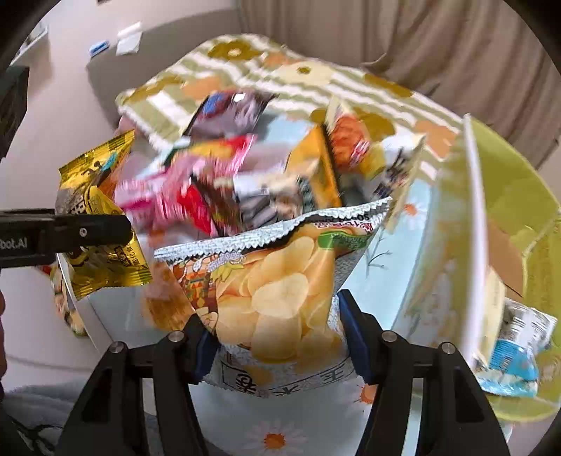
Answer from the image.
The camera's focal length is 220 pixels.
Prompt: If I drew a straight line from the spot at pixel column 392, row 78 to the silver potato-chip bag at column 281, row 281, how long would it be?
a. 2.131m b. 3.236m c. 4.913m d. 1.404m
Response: d

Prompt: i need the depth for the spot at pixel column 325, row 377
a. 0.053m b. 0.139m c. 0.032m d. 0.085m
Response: d

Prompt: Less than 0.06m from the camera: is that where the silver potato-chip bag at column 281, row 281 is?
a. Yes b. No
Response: b

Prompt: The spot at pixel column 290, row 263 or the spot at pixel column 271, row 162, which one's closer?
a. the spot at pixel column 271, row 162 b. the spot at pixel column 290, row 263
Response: b

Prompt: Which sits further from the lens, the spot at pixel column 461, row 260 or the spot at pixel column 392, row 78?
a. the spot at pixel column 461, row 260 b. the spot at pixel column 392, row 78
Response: b

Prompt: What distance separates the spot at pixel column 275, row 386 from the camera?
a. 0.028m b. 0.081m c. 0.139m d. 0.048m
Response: b

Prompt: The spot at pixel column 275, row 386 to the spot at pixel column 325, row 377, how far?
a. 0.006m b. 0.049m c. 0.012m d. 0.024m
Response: d

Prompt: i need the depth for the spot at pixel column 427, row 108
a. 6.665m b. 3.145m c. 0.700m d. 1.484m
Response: c

